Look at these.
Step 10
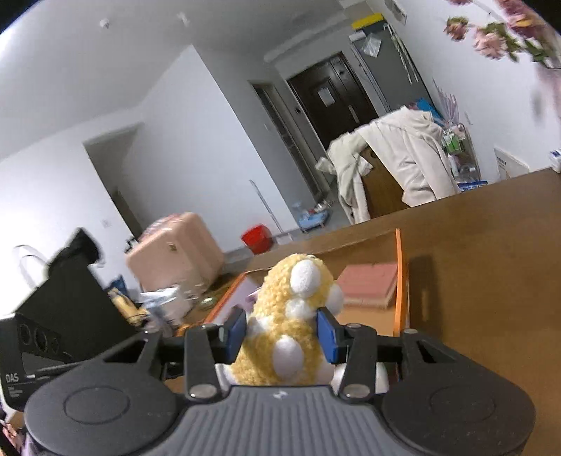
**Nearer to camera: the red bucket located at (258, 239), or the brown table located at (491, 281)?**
the brown table

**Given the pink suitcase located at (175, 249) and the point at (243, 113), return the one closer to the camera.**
the pink suitcase located at (175, 249)

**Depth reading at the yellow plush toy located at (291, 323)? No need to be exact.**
~13 centimeters

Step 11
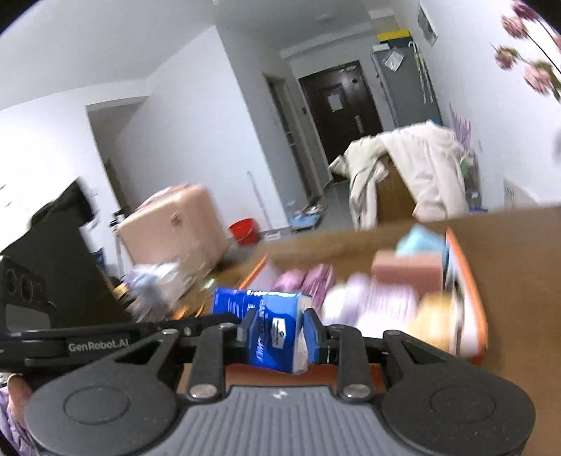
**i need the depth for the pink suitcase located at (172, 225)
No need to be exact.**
~63 centimeters

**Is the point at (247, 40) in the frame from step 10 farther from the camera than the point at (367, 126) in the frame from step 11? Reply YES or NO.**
NO

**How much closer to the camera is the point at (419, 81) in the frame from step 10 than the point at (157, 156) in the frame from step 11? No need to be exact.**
115 centimeters

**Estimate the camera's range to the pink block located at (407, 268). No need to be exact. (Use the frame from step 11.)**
~31 centimeters

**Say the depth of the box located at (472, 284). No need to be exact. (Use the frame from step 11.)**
~23 centimeters

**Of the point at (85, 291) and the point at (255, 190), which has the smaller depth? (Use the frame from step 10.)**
the point at (85, 291)

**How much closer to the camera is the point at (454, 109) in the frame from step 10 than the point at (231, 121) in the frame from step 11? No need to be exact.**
118 centimeters

